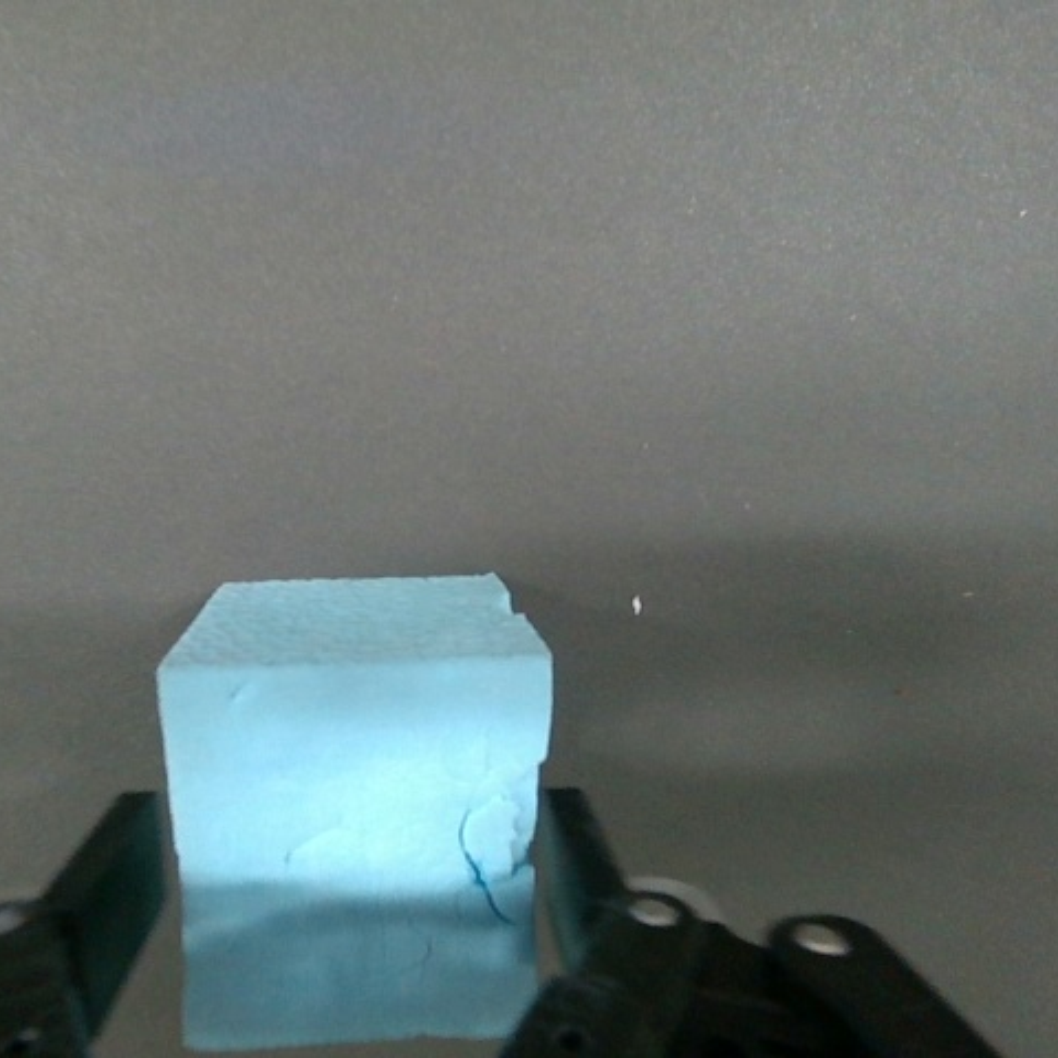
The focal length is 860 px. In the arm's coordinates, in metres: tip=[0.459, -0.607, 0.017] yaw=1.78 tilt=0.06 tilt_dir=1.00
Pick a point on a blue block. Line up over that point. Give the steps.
Blue block: pixel (355, 772)
Going straight down, the gripper lands at: (354, 861)
Error right in the image ≈ 0.001 m
Error up in the image ≈ 0.029 m
Image right, in the arm's axes = (cos(yaw), sin(yaw)) = (cos(1.78), sin(1.78)) = (-0.208, 0.978)
Image up, in the arm's axes = (-sin(yaw), cos(yaw)) = (-0.978, -0.208)
Move = error right × image right + error up × image up = 0.001 × (-0.208, 0.978) + 0.029 × (-0.978, -0.208) = (-0.029, -0.005) m
Target = tip + move = (0.459, -0.607) + (-0.029, -0.005) = (0.430, -0.612) m
Distance to move = √((-0.029)² + (-0.005)²) = 0.029 m
Lined up already (within 0.02 m)? 0.029 ≥ 0.02, so no
